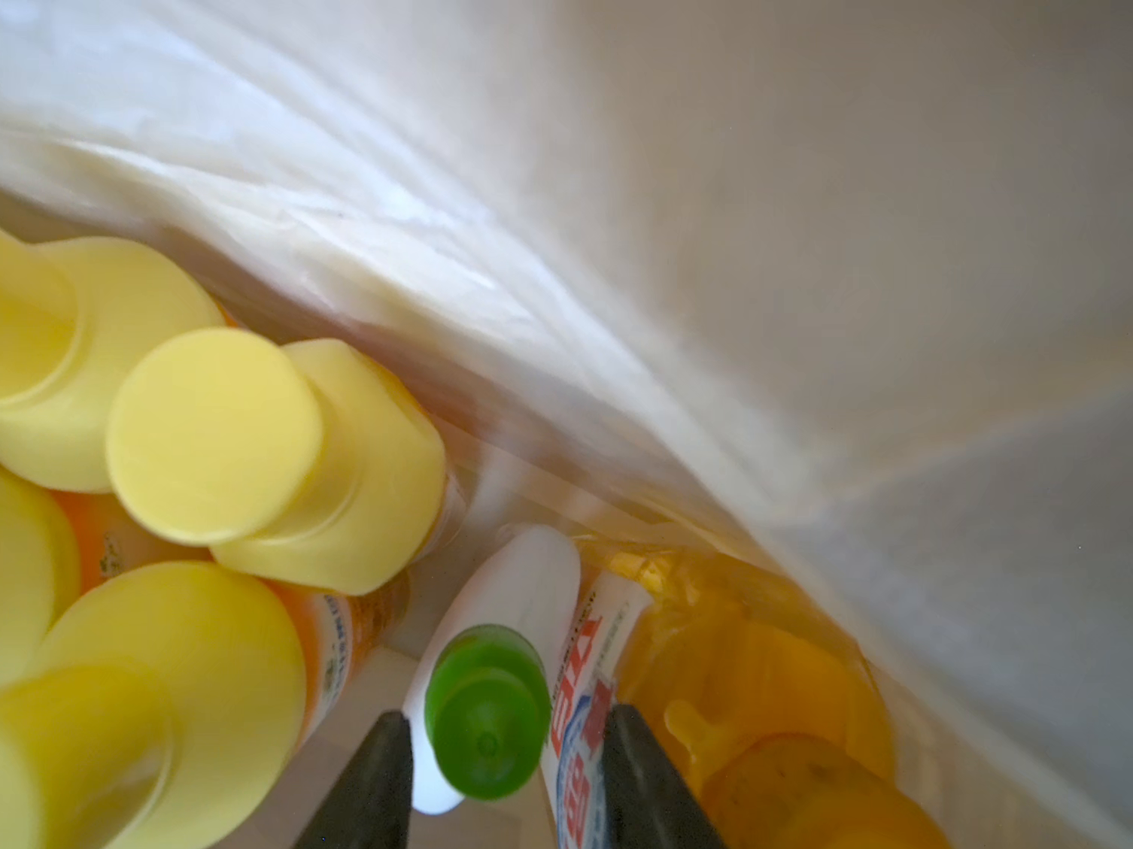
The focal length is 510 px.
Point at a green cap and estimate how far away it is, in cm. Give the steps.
Location: (486, 706)
Endpoints: (426, 727), (549, 697)
Apparent span = √((549 − 426)² + (727 − 697)²) = 127 px
Actual span ≈ 2.6 cm
Depth = focal length × actual span ÷ apparent span = 510 × 2.6 ÷ 127 = 10.4 cm
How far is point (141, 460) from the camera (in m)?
0.066
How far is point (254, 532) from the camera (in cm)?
6.7
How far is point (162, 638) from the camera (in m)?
0.092
